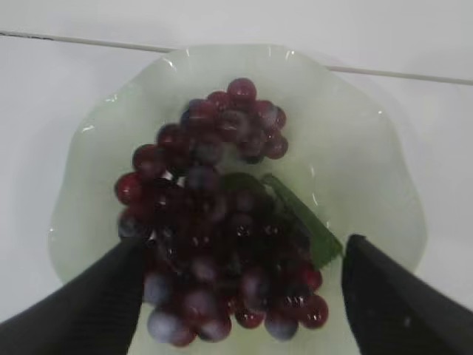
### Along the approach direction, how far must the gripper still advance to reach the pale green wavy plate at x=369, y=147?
0.168 m

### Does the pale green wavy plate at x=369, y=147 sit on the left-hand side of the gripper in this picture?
no

